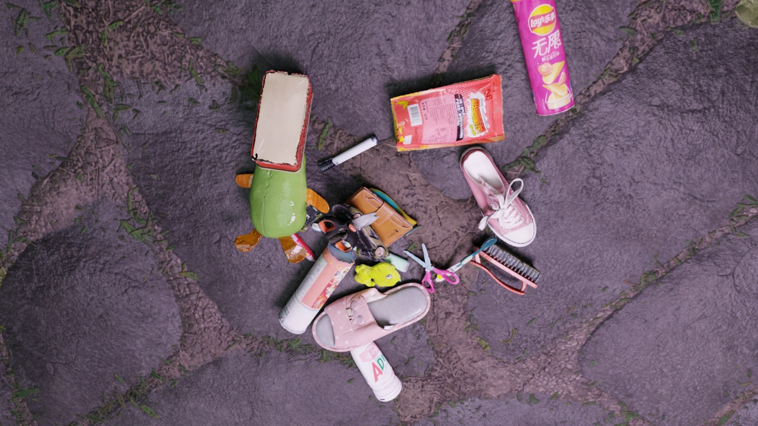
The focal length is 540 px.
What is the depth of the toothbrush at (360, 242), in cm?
114.6
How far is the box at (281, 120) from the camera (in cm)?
97.2
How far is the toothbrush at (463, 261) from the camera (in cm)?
112.7
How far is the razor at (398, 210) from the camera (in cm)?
110.6
